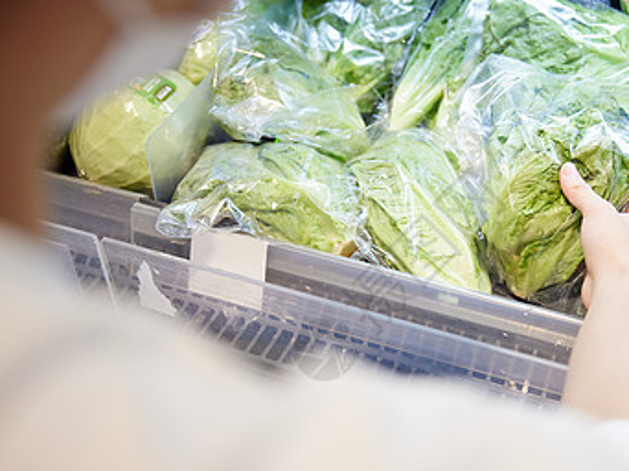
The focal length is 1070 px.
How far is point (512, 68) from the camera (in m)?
1.168
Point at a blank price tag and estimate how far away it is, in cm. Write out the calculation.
Position in the image: (228, 262)
Endpoints: (192, 240), (263, 293)
Size in pixels = sqrt((263 - 192)^2 + (293 - 240)^2) = 89 px
True size ≈ 9.0 cm
Depth = focal length * true size / size in pixels = 1070 * 9.0 / 89 = 108.2 cm
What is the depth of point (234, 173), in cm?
111.4
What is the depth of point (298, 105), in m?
1.206
